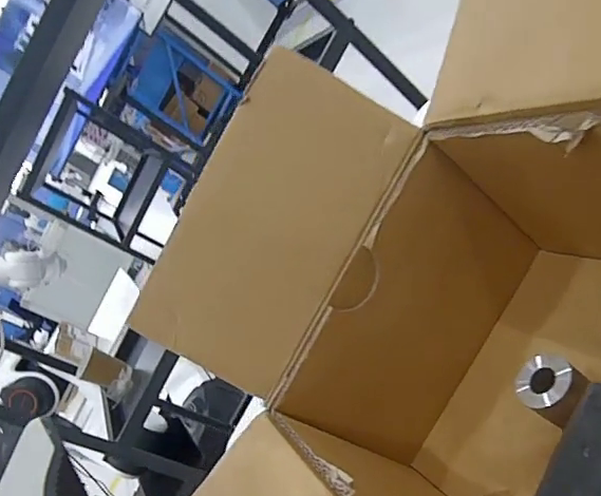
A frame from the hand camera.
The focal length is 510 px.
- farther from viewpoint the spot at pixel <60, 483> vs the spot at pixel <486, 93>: The spot at pixel <486, 93>
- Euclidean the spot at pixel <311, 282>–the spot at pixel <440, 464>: 189 mm
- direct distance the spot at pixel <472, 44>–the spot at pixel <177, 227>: 235 mm
